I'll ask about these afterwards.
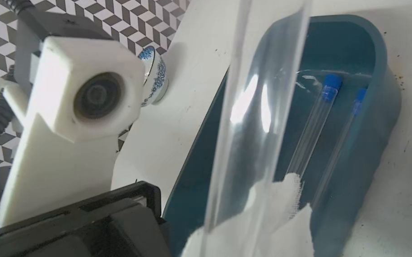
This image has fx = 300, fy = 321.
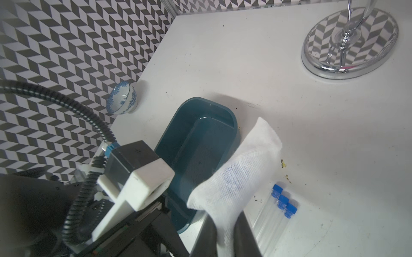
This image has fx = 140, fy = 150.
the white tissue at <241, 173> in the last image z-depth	8.4 cm.
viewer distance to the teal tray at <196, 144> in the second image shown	36.3 cm.
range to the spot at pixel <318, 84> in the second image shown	29.0 cm.
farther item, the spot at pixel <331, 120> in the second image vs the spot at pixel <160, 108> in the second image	The spot at pixel <160, 108> in the second image.
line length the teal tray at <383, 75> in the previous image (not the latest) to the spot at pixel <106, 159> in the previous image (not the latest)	17.3 cm.
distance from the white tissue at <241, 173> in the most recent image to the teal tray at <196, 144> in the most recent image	28.6 cm.
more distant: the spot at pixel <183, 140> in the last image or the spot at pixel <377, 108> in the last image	The spot at pixel <183, 140> in the last image.
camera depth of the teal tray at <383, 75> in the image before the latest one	19.5 cm.
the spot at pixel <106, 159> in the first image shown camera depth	14.2 cm.
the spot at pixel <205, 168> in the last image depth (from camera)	33.2 cm.
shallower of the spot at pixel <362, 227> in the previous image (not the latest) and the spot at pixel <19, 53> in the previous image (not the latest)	The spot at pixel <19, 53> in the previous image (not the latest).
